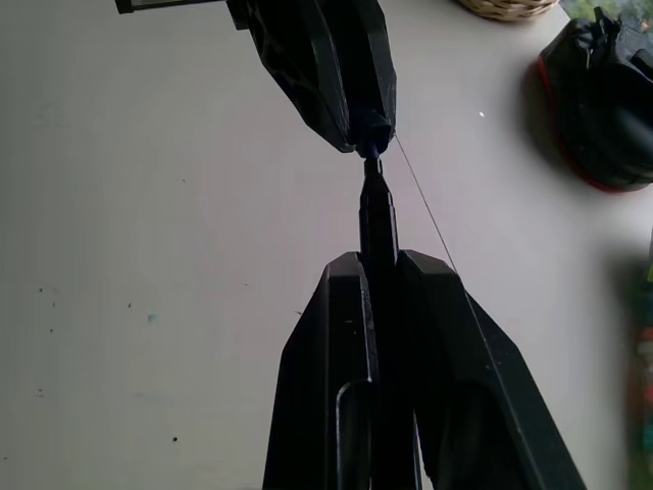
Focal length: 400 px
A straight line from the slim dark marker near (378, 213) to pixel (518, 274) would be 0.238 m long.
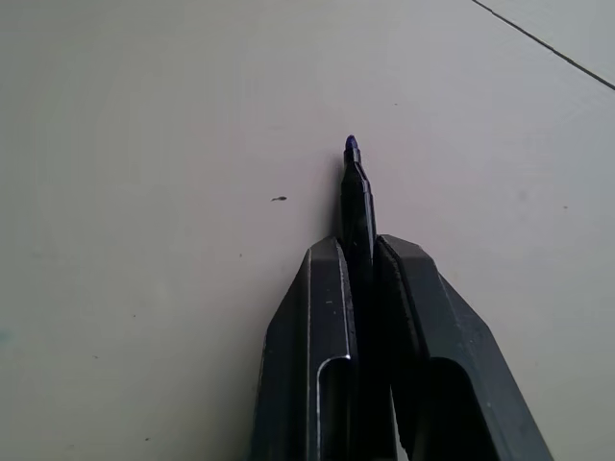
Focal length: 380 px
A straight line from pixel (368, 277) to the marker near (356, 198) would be 0.023 m long.
